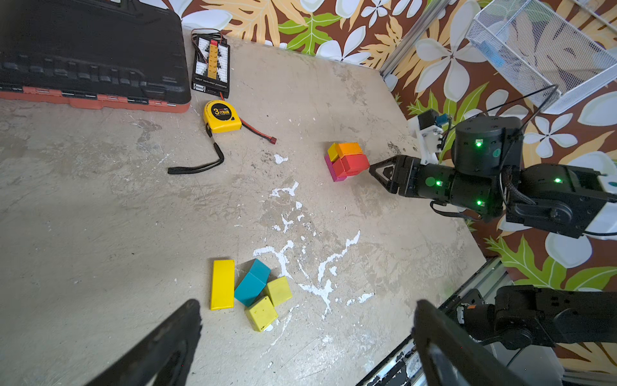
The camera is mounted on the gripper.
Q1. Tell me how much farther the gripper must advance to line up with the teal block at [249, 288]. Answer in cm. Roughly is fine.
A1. 15 cm

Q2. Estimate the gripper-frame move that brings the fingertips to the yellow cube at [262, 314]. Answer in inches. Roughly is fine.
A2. 2 in to the left, 7 in down and 5 in forward

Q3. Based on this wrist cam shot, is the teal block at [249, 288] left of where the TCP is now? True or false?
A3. true

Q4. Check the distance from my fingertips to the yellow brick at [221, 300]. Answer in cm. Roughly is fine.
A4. 23 cm

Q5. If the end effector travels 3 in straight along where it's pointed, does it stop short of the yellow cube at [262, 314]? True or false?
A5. true

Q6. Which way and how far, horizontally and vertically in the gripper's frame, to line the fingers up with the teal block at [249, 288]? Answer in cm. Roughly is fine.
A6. 8 cm to the left and 16 cm down

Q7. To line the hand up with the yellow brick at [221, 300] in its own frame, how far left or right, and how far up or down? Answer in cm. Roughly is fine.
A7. 11 cm to the left and 16 cm down

